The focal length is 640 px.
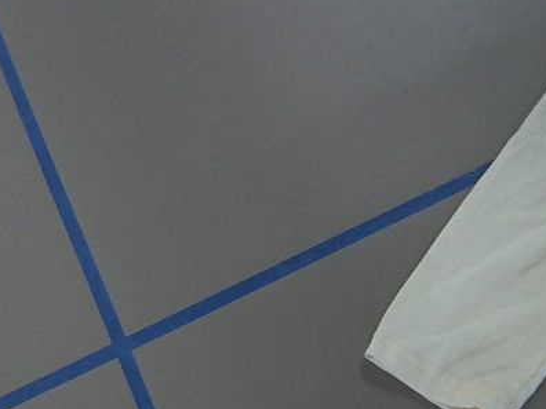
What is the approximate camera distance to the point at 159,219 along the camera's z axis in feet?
1.461

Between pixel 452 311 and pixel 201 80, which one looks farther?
pixel 201 80

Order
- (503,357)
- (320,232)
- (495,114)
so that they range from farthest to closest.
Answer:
(495,114)
(320,232)
(503,357)

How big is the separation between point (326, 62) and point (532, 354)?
247 millimetres

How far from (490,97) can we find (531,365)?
0.190 m

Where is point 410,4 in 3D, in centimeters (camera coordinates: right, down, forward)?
(10.3, -15.1, 50.2)

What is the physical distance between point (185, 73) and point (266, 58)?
6.2 centimetres

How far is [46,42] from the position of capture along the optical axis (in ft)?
1.637

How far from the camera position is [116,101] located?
0.479 metres

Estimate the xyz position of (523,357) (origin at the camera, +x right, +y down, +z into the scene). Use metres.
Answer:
(0.155, 0.095, 0.404)

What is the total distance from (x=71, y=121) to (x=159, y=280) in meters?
0.142

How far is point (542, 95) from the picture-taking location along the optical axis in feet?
1.547

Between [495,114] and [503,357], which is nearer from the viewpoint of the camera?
[503,357]

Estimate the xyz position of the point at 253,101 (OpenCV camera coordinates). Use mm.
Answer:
(-15, -76, 476)

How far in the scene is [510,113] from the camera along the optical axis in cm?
46.8

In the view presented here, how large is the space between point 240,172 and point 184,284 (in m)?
0.089

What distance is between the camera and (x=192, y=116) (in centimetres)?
47.3

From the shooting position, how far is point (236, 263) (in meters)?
0.433

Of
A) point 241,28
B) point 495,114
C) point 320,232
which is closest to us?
point 320,232

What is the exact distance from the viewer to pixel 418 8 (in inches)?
19.71

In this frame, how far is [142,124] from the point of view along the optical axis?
0.472 metres

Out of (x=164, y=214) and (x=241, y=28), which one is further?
(x=241, y=28)

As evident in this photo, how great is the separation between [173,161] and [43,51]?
0.469 feet
